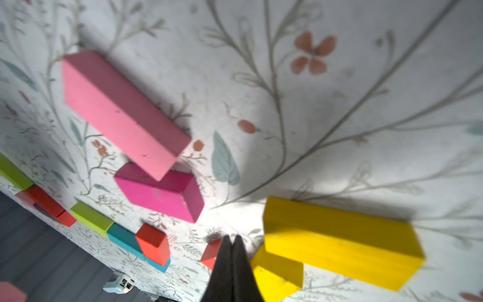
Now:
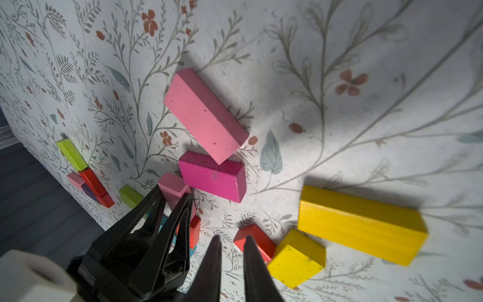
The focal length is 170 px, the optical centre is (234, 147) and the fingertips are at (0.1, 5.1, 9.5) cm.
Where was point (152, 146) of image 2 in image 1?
[89, 158]
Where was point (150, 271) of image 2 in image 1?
out of view
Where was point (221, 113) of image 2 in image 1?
[146, 112]
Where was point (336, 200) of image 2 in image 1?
[307, 216]
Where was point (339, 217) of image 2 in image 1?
[312, 238]
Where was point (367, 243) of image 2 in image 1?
[349, 267]
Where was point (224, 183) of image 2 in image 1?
[170, 202]
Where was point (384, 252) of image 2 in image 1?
[370, 277]
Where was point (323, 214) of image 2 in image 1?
[292, 235]
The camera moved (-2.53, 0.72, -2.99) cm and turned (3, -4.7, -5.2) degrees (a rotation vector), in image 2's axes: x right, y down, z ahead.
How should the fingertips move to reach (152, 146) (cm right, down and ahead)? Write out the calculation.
Same point in image 1: (89, 158)
Lens distortion: small
With the camera's turn undone = (89, 158) rotated by (-3, 4.7, 5.2) degrees = (110, 154)
Disparity in x = 110 - 152 = -42 px
Pixels from centre = 110 - 234 = -124 px
Depth = (focal length * move right - pixels from centre * move ahead) / disparity = (170 * (-2.53) - (-124) * (-2.99)) / (-42) = (-430.1 - 370.76) / (-42) = -800.86 / (-42) = 19.1 cm
Right of the camera = (x - centre x) * depth / focal length = (152 - 234) * 19.1 / 170 = -9.2 cm
Down from the camera = (y - centre y) * depth / focal length = (146 - 147) * 19.1 / 170 = -0.1 cm
From the fingertips = (right, down, depth) - fingertips = (-9.2, -0.1, 19.1) - (0.1, 5.1, 9.5) = (-9.3, -5.2, 9.6) cm
Would the fingertips close on that exact spot? no
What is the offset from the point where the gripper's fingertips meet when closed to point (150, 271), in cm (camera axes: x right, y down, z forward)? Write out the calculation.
Same point in image 1: out of view, so can't triangulate
Depth ~ 13.0 cm
Right of the camera ~ -6.4 cm
Down from the camera ~ 8.9 cm
From the fingertips = (right, down, depth) - fingertips = (-6.4, 8.9, 13.0) - (0.1, 5.1, 9.5) = (-6.5, 3.8, 3.5) cm
Would the fingertips close on that exact spot? no
